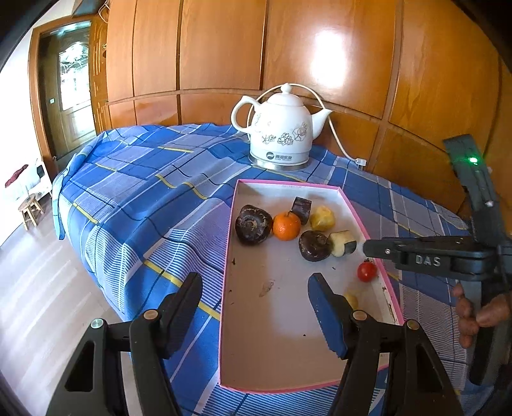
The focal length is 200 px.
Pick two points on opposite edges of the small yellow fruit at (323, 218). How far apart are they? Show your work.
Actual size ~ 3.8 cm
Opposite edges: (309, 218), (334, 218)
Size in pixels = 334 - 309 = 25 px
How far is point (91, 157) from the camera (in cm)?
50.9
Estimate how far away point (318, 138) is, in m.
0.546
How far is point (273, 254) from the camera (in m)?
0.248
